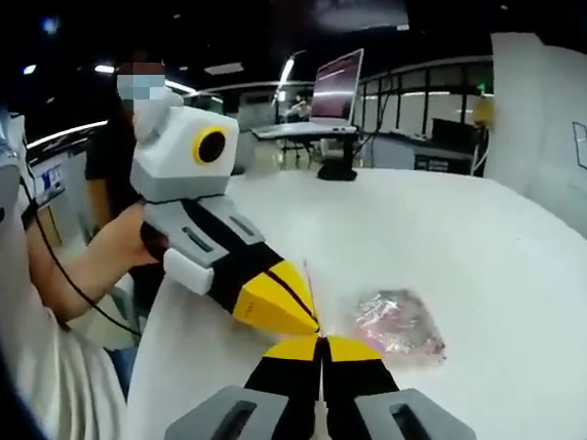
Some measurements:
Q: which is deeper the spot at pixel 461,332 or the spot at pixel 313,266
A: the spot at pixel 313,266
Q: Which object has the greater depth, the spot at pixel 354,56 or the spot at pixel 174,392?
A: the spot at pixel 354,56
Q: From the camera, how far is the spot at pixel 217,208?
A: 0.153 m
